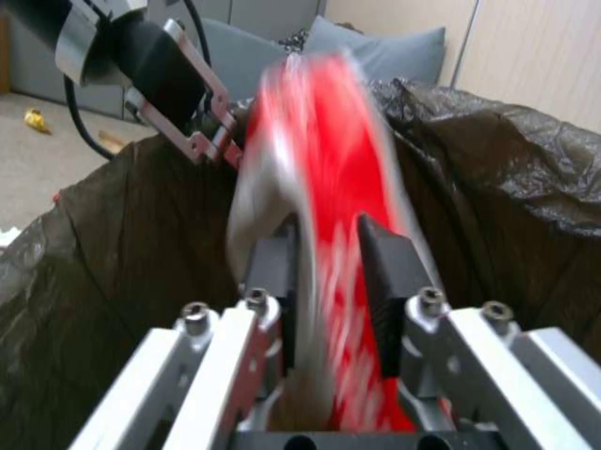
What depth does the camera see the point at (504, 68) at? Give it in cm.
roughly 75 cm
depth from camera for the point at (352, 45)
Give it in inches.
roughly 46 in
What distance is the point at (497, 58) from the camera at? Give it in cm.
roughly 77 cm
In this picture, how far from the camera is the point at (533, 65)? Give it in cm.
roughly 69 cm
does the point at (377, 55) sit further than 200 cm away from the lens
nope
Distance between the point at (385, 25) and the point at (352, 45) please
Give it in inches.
roughly 8 in
